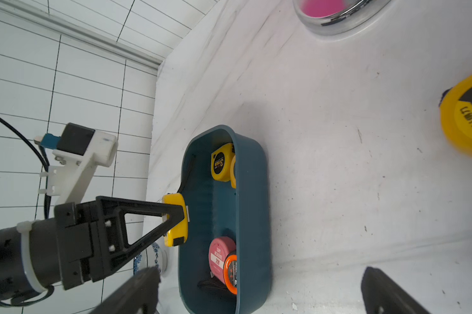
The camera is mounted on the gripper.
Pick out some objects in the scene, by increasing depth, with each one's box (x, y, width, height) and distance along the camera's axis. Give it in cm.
orange tape measure: [223, 251, 14, 44], 29.0 cm
pink tape measure: [208, 236, 28, 48], 33.8 cm

